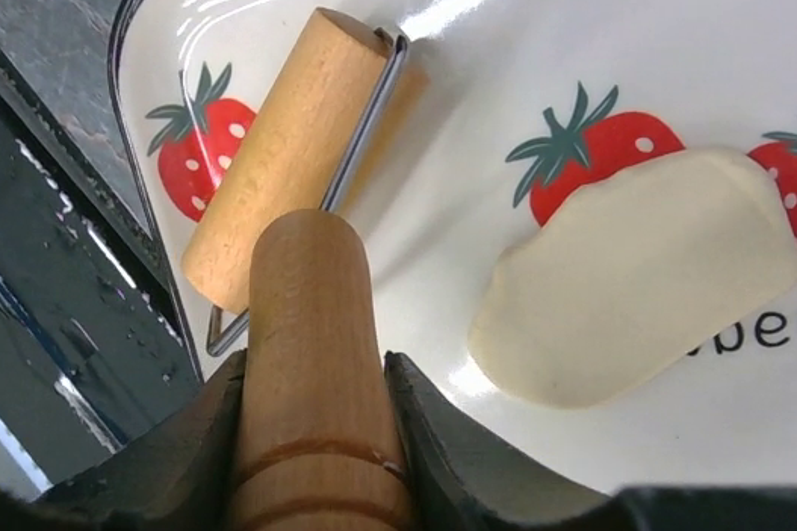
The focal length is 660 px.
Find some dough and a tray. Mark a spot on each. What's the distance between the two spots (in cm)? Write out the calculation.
Dough: at (661, 254), depth ≈ 19.4 cm
Tray: at (764, 38), depth ≈ 17.5 cm
Difference in the image plane ≈ 6.0 cm
Depth difference = 19.4 - 17.5 = 1.9 cm
Total distance = √(difference in the image plane² + depth difference²) = √(6.0² + 1.9²) = 6.3 cm
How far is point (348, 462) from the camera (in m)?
0.097
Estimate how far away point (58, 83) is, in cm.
26.3
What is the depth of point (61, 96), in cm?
26.5
